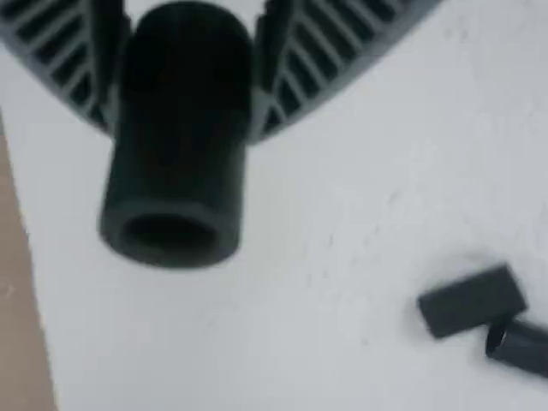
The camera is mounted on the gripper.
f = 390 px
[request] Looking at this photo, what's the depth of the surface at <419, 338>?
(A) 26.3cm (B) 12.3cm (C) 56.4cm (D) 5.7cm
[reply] (A)
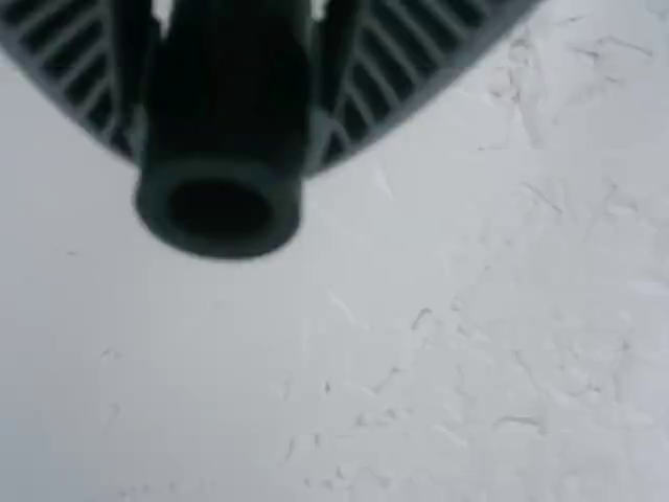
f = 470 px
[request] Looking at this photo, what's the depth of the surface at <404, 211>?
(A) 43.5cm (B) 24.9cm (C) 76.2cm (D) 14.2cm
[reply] (B)
